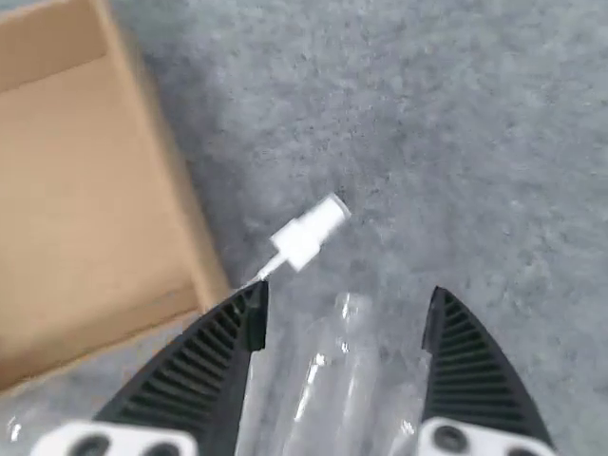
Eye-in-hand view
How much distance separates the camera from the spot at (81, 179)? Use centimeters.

24.6

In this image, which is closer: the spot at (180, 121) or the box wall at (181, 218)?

box wall at (181, 218)

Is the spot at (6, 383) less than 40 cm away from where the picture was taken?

yes

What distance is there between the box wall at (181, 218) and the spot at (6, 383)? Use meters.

0.151

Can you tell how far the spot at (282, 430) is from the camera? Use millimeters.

237

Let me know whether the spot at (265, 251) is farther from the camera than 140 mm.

yes

